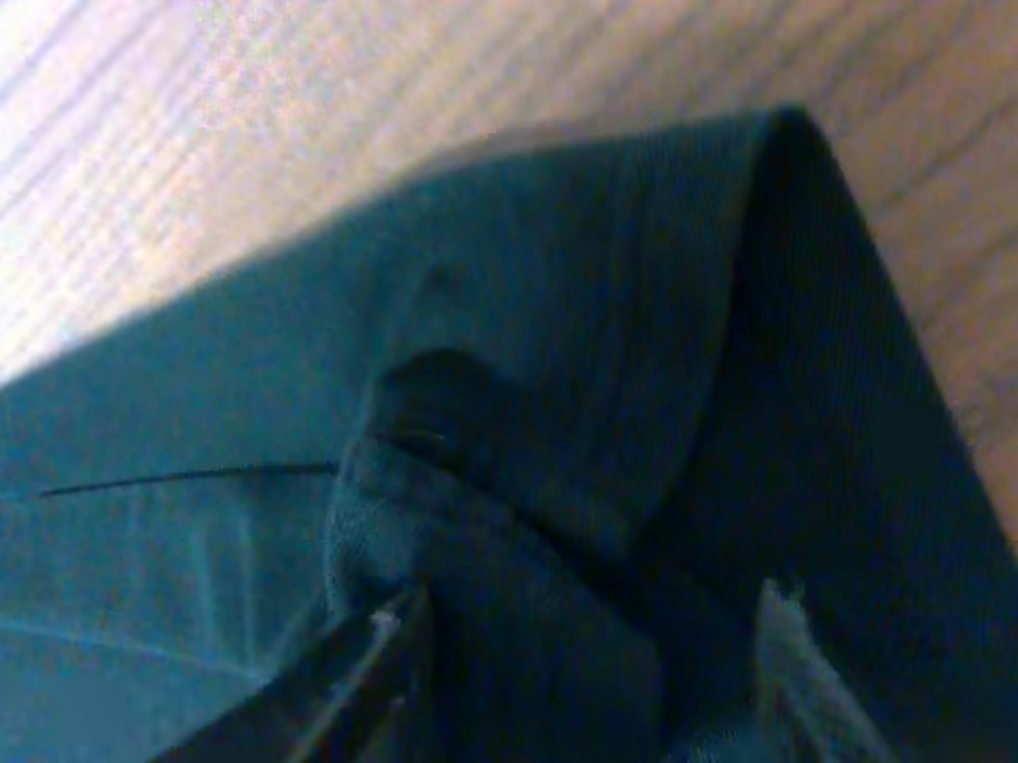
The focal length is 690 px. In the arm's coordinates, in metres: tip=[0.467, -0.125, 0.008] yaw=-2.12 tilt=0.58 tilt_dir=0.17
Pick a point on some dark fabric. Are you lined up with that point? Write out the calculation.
Dark fabric: at (556, 395)
Spot straight below the gripper: (614, 613)
Offset right in the image ≈ -0.011 m
Offset up in the image ≈ 0.032 m
Image right, in the arm's axes = (cos(yaw), sin(yaw)) = (cos(-2.12), sin(-2.12)) = (-0.522, -0.853)
Image up, in the arm's axes = (-sin(yaw), cos(yaw)) = (0.853, -0.522)
Move = offset right × image right + offset up × image up = -0.011 × (-0.522, -0.853) + 0.032 × (0.853, -0.522) = (0.033, -0.007) m
New position = tip + move = (0.467, -0.125) + (0.033, -0.007) = (0.500, -0.132) m
Length of the move = √(0.033² + (-0.007)²) = 0.034 m
Lined up (within 0.02 m)? 0.034 ≥ 0.02, so no
